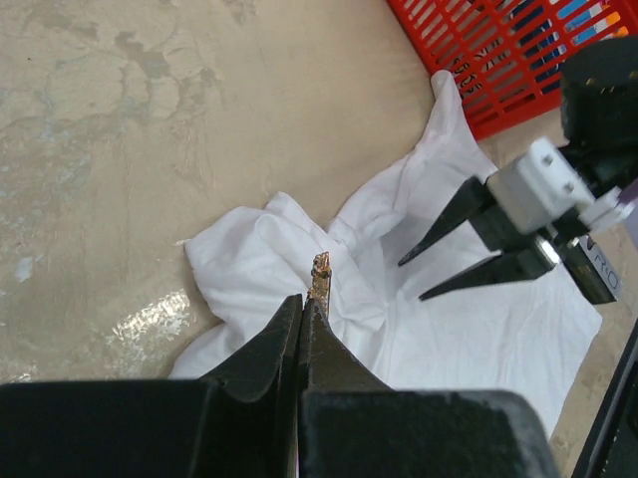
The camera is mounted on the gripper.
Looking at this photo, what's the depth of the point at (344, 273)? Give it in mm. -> 346 millimetres
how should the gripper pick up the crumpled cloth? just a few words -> pinch a raised fold gently
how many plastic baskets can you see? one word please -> one
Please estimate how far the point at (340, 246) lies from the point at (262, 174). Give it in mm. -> 98 millimetres
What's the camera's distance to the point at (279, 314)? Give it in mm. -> 122 millimetres
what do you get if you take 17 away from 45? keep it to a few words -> it's 28
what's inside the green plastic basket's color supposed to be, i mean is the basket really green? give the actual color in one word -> red
